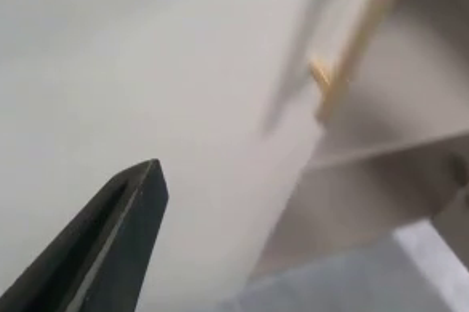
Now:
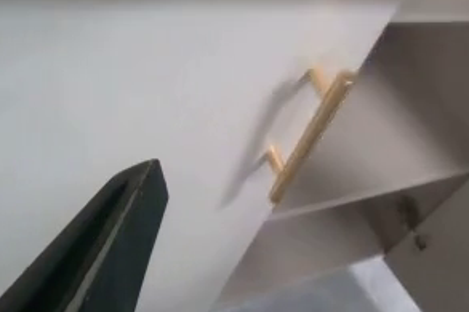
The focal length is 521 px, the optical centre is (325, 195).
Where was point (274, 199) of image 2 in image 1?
[321, 118]
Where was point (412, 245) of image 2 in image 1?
[462, 206]
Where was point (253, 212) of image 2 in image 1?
[296, 147]
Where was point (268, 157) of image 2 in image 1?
[311, 71]
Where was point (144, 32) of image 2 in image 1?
out of view
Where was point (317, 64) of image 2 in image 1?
out of view
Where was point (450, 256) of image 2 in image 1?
out of view
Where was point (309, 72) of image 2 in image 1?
out of view
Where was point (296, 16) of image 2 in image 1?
out of view
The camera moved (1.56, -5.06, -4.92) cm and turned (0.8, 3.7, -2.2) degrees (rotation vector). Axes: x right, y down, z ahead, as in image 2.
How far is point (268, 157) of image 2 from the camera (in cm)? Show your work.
Match in image 1: (311, 71)
Lens distortion: small
With the camera's turn undone = (311, 71) rotated by (-0.8, -3.7, 2.2) degrees = (282, 77)
Disparity in y = 77 - 157 = -80 px
Pixels from centre = 77 - 195 = -118 px
Depth = (focal length * move down - pixels from centre * move ahead) / disparity = (521 * (-5.06) - (-118) * (-4.92)) / (-80) = (-2636.26 - 580.56) / (-80) = -3216.82 / (-80) = 40.2 cm
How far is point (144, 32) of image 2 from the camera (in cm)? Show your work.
Match in image 1: out of view, so can't triangulate
Depth ≈ 23.0 cm
